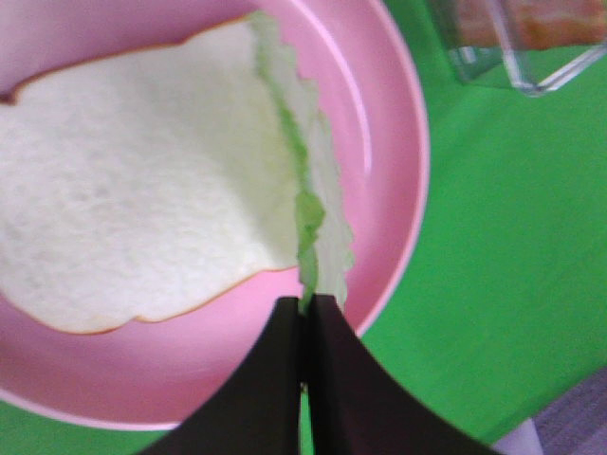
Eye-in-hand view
depth to the surface at column 96, row 127 = 16 cm
closer: the surface at column 259, row 306 or the surface at column 188, row 300 = The surface at column 188, row 300
the surface at column 237, row 47 observed depth = 18 cm
